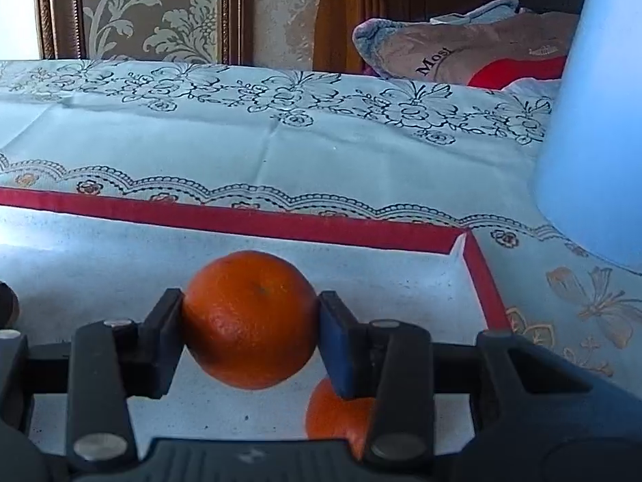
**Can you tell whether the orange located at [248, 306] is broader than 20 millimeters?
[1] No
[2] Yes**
[2] Yes

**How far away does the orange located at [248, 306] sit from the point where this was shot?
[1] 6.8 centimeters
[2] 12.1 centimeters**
[2] 12.1 centimeters

